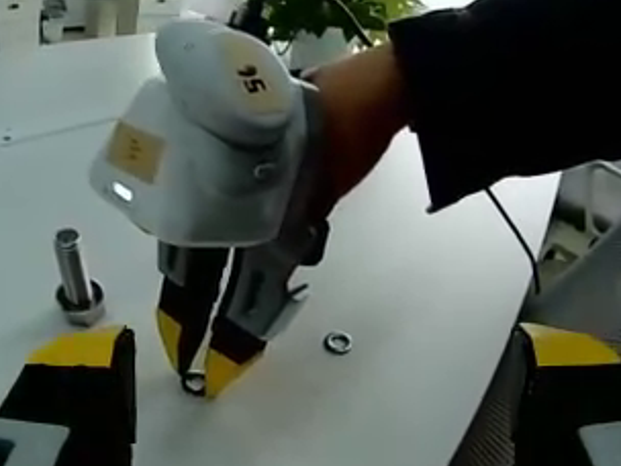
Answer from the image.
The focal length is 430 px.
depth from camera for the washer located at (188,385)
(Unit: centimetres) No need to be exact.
24
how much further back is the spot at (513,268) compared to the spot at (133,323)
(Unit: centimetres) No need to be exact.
13
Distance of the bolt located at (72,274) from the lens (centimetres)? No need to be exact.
24
